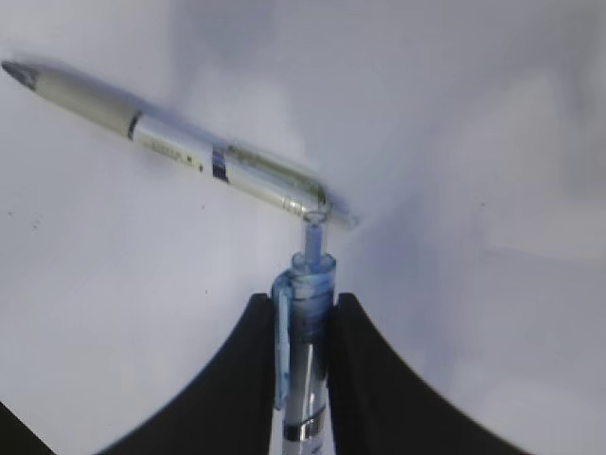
### What's the range from the camera to point (107, 15)? Tell me briefly.
The distance between the lens and point (107, 15) is 180 mm.

### So how far away from us is point (81, 175) in this picture? Tell me briefly.
The camera sees point (81, 175) at a depth of 200 mm.

### Straight-line distance, point (69, 174) to point (81, 175)? Tell me briefly.
The distance of point (69, 174) from point (81, 175) is about 5 mm.

### Distance between point (264, 263) and point (107, 15) please
Tell me briefly.
Point (264, 263) and point (107, 15) are 118 mm apart.

### Calculate the distance from point (464, 258) to point (190, 182). Tell me briefly.
Straight-line distance, point (464, 258) to point (190, 182): 122 mm.

### I'd like the distance from the camera to point (464, 258). Use a full sentence.
The distance from the camera to point (464, 258) comes out to 202 mm.

### From this vantage point, how far off is point (264, 263)? Use a full sentence.
From the viewpoint of this photo, point (264, 263) is 208 mm away.

